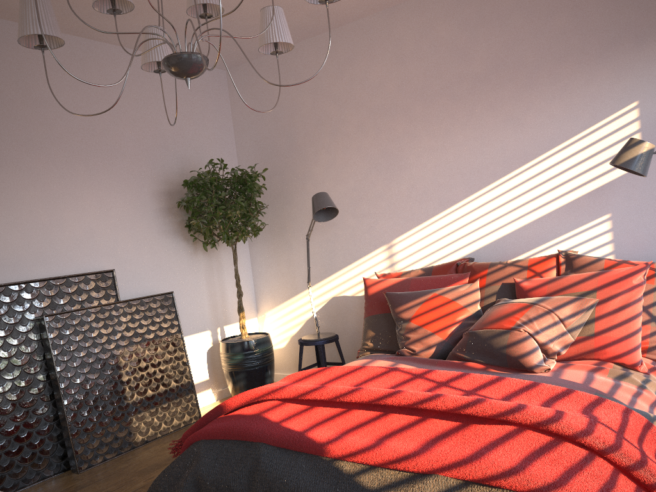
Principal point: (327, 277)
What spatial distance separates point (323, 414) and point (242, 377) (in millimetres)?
2207

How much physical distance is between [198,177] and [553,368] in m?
2.94

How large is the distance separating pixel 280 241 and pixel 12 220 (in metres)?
2.17

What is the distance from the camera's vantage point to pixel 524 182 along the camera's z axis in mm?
3789

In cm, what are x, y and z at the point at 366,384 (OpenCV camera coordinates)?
(18, 50, 262)

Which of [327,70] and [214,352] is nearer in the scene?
[327,70]

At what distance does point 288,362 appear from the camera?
5.22 meters

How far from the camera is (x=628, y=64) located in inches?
132

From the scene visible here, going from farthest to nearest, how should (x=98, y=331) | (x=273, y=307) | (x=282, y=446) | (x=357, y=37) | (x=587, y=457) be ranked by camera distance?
(x=273, y=307), (x=357, y=37), (x=98, y=331), (x=282, y=446), (x=587, y=457)

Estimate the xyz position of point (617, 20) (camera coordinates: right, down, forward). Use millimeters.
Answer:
(1716, -1518, 3359)

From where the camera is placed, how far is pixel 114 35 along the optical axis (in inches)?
161

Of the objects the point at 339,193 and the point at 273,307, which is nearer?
the point at 339,193

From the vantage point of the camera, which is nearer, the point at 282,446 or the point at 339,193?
the point at 282,446

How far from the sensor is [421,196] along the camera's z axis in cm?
423

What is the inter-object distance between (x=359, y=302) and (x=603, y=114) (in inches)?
87.7

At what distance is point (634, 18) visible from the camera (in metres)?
3.31

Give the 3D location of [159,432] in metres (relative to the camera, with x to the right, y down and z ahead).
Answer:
(-1.21, 1.11, 4.07)

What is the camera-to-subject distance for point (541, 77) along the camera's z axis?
3647mm

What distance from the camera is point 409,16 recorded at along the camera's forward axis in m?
4.11

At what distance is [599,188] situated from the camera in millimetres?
3531

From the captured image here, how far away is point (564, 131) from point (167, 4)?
106 inches

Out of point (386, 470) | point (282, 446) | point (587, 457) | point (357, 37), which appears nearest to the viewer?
point (587, 457)

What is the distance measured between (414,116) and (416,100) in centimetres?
11
